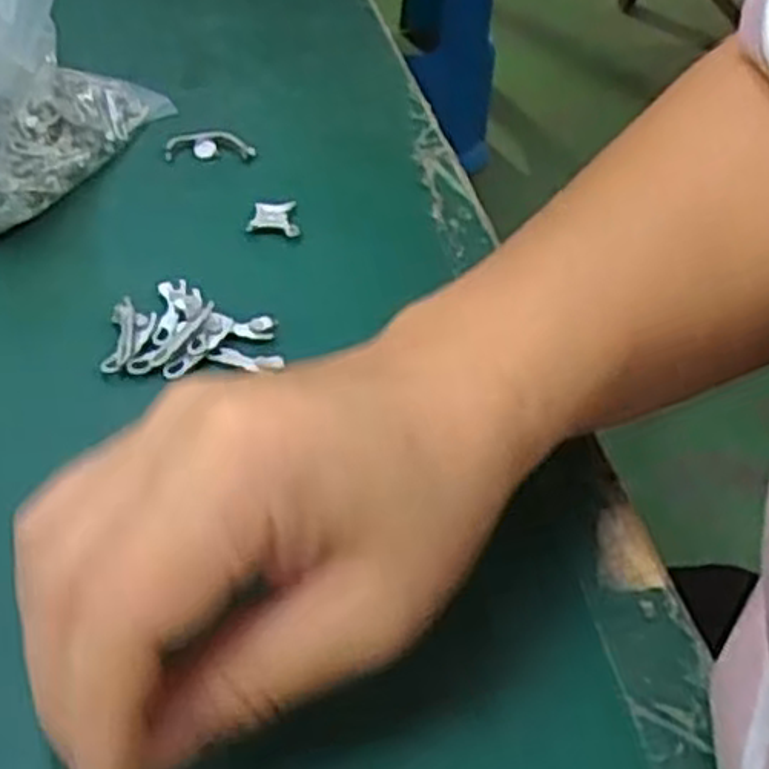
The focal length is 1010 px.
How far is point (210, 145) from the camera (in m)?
0.410
